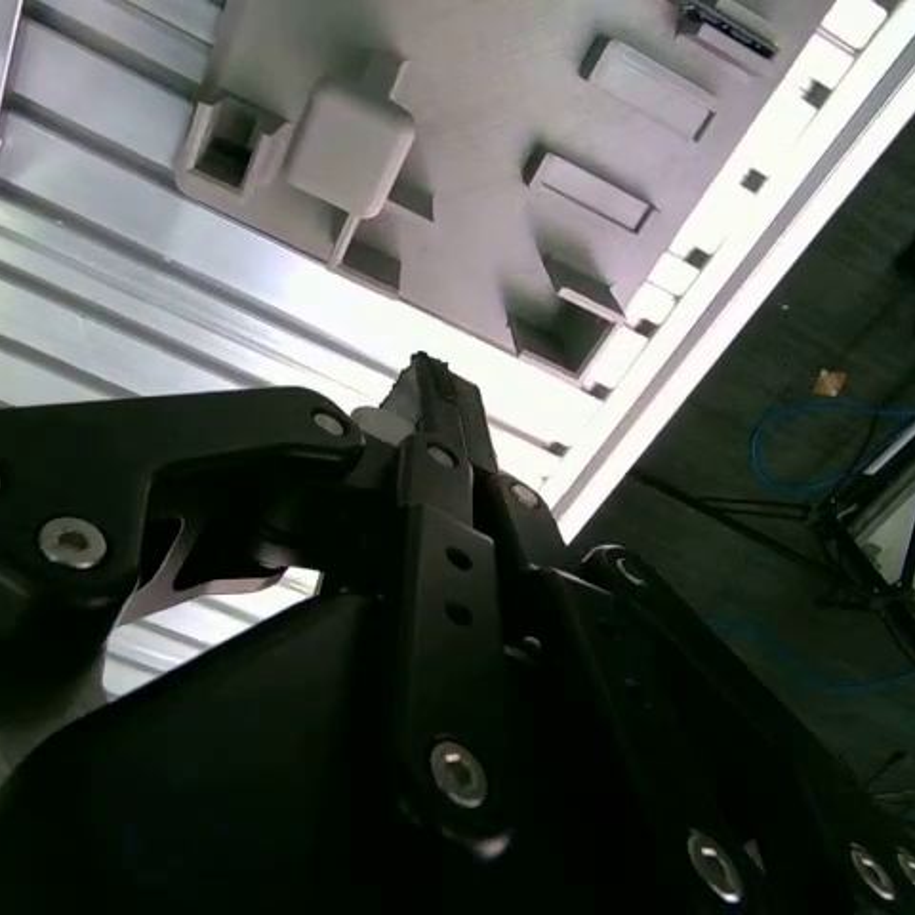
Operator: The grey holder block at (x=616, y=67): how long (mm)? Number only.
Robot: 57
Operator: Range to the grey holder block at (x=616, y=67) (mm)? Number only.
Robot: 298
